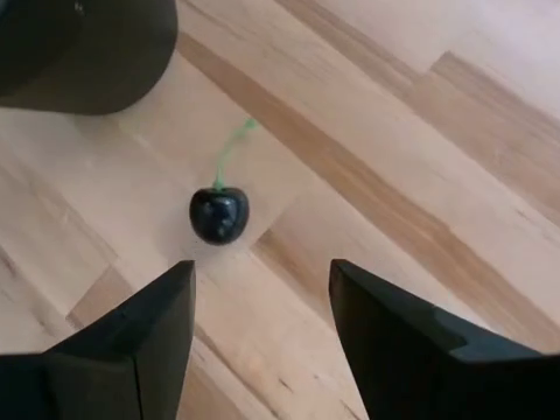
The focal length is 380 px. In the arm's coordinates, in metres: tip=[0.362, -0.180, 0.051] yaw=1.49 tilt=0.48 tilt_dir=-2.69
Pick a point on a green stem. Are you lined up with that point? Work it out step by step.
Green stem: at (218, 180)
Going straight down, the gripper lands at: (289, 259)
Offset right in the image ≈ -0.031 m
Offset up in the image ≈ 0.035 m
Image right, in the arm's axes = (cos(yaw), sin(yaw)) = (cos(1.49), sin(1.49)) = (0.081, 0.997)
Image up, in the arm's axes = (-sin(yaw), cos(yaw)) = (-0.997, 0.081)
Move = offset right × image right + offset up × image up = -0.031 × (0.081, 0.997) + 0.035 × (-0.997, 0.081) = (-0.037, -0.028) m
Target = tip + move = (0.362, -0.180) + (-0.037, -0.028) = (0.325, -0.208) m
Length of the move = √((-0.037)² + (-0.028)²) = 0.046 m
Lined up (within 0.02 m)? 0.046 ≥ 0.02, so no
